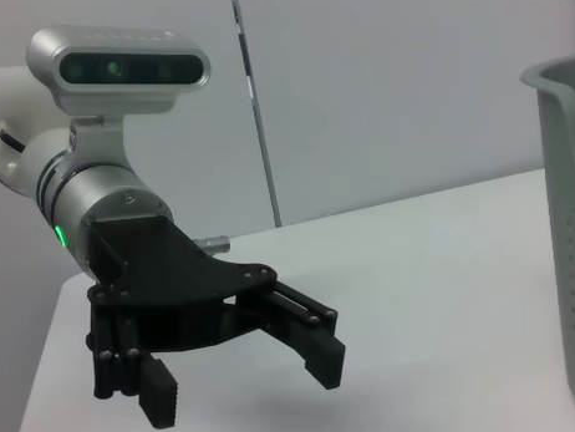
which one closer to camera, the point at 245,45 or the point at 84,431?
point at 84,431
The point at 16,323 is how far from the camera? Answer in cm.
81.9
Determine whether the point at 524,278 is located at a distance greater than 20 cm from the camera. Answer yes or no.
yes
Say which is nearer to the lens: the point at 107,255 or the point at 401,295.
point at 107,255
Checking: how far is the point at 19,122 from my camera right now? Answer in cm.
51.1
